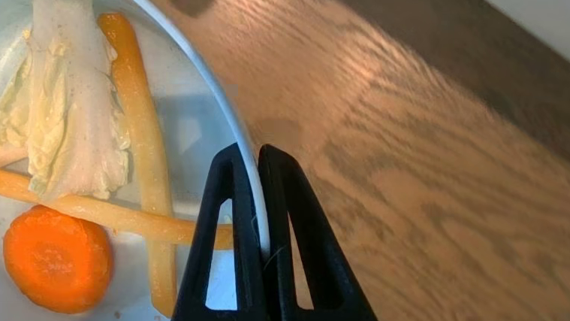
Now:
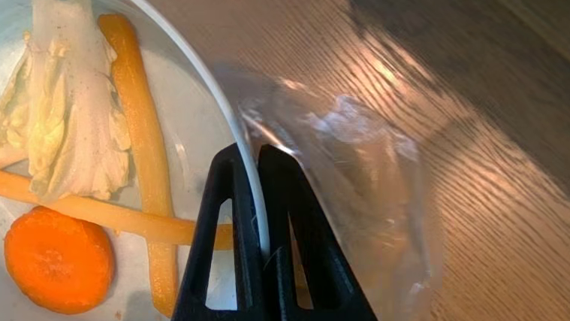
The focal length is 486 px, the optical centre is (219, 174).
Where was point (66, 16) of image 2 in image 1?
moved
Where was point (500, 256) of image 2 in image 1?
[280, 64]
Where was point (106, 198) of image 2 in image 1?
moved
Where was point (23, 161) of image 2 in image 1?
moved
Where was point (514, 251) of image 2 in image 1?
[291, 56]
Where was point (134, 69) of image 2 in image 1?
moved
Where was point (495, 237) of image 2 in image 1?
[272, 48]
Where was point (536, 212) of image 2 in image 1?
[302, 14]
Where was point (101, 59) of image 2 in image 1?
moved
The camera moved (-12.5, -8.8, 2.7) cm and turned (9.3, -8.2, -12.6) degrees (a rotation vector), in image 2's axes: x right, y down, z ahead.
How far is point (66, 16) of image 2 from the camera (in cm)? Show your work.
In image 1: it moved, so can't triangulate
Estimated depth: about 11.6 cm
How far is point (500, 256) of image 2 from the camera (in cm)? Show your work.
In image 1: (280, 64)
Lens distortion: small
Corrected for the turn = (280, 64) rotated by (-9.3, 8.2, 12.6) degrees = (364, 166)
Shift in x = 364 - 500 = -136 px
Pixels from centre = 364 - 219 = 145 px
Depth = (focal length * move right - pixels from centre * move ahead) / shift = (486 * (-12.5) - 145 * 2.7) / (-136) = (-6075 - 391.5) / (-136) = -6466.5 / (-136) = 47.5 cm
